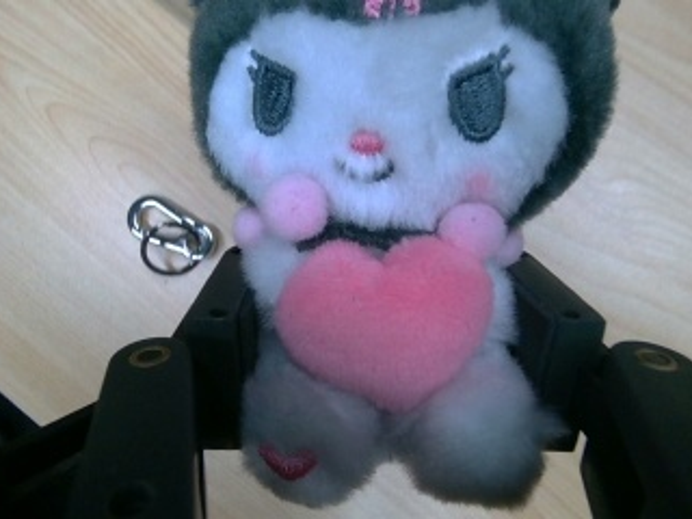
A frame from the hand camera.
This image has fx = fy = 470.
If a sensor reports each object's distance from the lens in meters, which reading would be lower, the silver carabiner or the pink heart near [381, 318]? the pink heart
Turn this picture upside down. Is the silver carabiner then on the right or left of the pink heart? right
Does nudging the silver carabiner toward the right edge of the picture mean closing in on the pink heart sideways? yes
